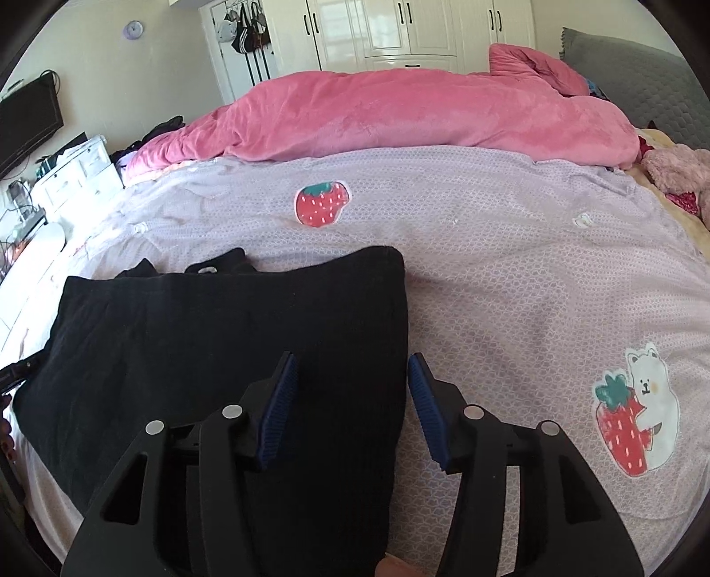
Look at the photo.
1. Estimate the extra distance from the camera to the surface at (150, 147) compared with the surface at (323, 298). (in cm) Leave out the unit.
54.1
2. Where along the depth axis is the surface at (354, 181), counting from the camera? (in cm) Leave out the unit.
27.6
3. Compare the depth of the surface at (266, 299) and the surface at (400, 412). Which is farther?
surface at (266, 299)
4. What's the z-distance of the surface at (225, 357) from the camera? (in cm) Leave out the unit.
14.0
